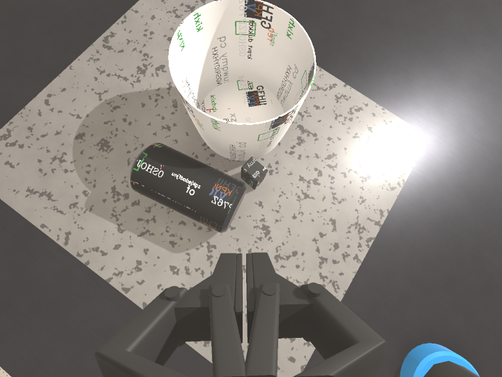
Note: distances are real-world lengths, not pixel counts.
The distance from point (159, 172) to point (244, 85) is 7.5 inches.
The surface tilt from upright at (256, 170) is 90°.
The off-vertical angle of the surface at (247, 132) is 0°.
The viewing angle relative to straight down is 12°.
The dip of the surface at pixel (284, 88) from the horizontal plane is 86°.
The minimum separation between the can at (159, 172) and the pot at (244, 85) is 1.0 inches.
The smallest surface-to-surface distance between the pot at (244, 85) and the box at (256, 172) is 0.3 inches.
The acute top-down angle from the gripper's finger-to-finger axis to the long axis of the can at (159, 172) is 26°.
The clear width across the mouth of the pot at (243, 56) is 5.4 inches.
